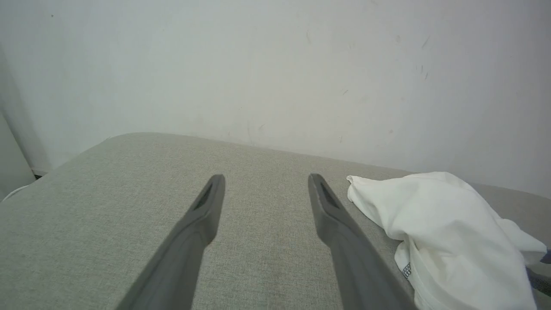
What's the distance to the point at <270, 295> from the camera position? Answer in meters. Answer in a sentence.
The camera sees the point at <270, 295> at a depth of 0.187 meters.
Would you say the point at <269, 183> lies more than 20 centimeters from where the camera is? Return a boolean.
true
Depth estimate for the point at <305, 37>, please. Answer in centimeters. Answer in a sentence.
Along the camera's viewing axis, the point at <305, 37> is 48.6 centimeters out.
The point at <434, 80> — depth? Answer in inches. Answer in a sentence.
The point at <434, 80> appears at a camera distance of 19.9 inches.
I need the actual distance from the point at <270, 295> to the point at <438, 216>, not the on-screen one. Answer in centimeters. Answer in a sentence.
The Euclidean distance from the point at <270, 295> to the point at <438, 216> measures 16.6 centimeters.
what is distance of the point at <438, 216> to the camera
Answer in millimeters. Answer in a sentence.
The distance between the lens and the point at <438, 216> is 187 millimeters.
